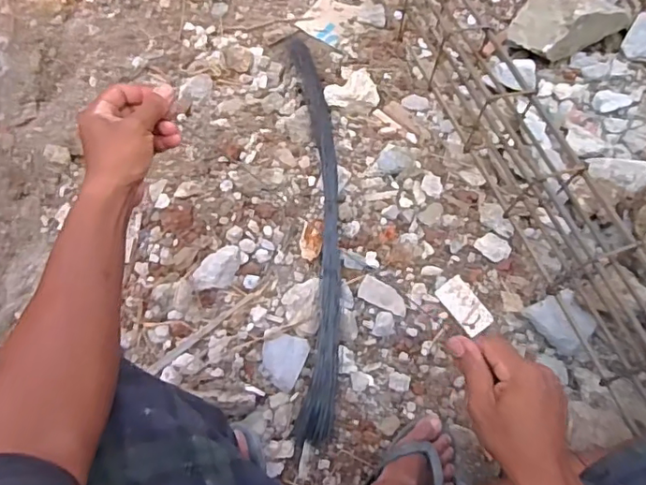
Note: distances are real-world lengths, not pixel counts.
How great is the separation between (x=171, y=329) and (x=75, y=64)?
26.99 inches

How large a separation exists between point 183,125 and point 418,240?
1.619ft

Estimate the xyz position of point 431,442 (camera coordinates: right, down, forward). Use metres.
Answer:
(0.160, 0.295, 0.798)

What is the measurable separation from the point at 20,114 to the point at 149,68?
1.078 feet

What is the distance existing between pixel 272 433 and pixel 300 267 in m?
0.272

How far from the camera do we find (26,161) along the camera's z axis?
117.5cm

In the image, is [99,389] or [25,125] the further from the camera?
[25,125]

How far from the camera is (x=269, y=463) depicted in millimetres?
824

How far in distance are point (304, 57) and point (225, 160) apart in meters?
0.314

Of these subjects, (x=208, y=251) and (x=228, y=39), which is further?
(x=228, y=39)

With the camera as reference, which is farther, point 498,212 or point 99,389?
point 498,212

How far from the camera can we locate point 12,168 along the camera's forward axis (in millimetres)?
1168

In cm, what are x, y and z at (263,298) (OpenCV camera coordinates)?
(-10.1, 9.5, 92.1)

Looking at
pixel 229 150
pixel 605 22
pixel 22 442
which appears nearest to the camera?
pixel 22 442

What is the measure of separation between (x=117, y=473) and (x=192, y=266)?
49.2cm

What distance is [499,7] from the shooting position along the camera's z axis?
1.267 meters

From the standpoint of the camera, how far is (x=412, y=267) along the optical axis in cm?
93.1

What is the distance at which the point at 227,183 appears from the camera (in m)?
0.978

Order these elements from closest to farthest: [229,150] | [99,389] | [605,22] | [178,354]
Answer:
[99,389] → [178,354] → [229,150] → [605,22]

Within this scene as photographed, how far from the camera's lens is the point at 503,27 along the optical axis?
1246 mm

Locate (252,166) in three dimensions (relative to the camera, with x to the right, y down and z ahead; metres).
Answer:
(-0.129, -0.140, 0.989)

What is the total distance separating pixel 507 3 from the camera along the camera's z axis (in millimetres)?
1269

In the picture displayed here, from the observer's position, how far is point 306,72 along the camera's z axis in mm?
1101
